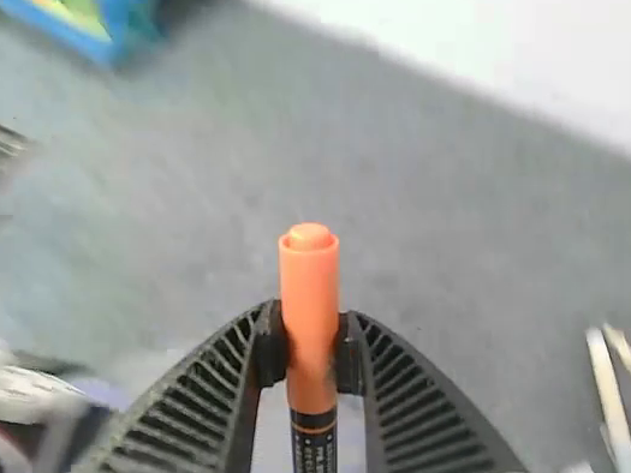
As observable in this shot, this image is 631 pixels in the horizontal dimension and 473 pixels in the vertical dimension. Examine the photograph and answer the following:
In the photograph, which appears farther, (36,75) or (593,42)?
(36,75)

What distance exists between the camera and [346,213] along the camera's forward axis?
1.571 feet

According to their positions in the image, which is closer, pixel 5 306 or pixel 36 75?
pixel 5 306

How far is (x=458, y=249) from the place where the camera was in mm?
448

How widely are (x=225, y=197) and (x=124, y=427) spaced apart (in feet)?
1.38

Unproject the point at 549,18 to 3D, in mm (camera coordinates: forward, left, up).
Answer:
(411, -182, 170)

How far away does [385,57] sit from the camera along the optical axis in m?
0.59

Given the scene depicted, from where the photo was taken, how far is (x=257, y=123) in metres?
0.55

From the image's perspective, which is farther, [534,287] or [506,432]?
[534,287]

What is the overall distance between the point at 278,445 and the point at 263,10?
486mm

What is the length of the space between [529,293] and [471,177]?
0.12 m

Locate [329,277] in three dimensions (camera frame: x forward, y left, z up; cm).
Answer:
(11.2, -0.3, -0.9)

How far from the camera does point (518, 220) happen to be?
459mm

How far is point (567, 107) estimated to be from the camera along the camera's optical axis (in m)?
0.46

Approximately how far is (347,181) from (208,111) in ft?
0.57

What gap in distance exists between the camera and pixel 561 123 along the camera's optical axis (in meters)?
0.47

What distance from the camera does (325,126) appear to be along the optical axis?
541 mm

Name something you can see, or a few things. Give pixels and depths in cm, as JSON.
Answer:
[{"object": "orange capped marker", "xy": [310, 276], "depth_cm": 10.9}]
